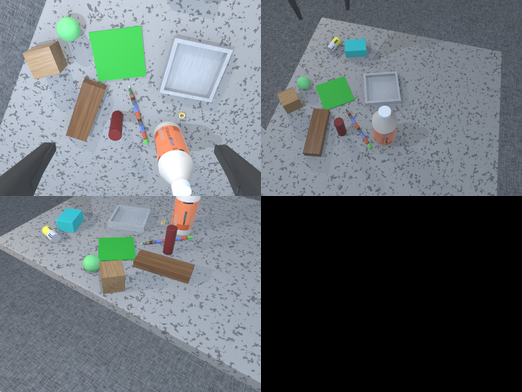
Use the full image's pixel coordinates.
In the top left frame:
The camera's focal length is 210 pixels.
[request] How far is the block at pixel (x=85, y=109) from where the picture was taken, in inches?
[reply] 16.8
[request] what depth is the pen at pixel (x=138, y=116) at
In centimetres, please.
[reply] 44.9
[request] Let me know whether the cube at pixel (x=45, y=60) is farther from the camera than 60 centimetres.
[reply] no
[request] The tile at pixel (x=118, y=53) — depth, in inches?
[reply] 15.6
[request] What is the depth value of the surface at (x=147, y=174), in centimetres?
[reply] 53.5
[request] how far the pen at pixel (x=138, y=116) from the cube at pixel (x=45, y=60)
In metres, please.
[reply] 0.210
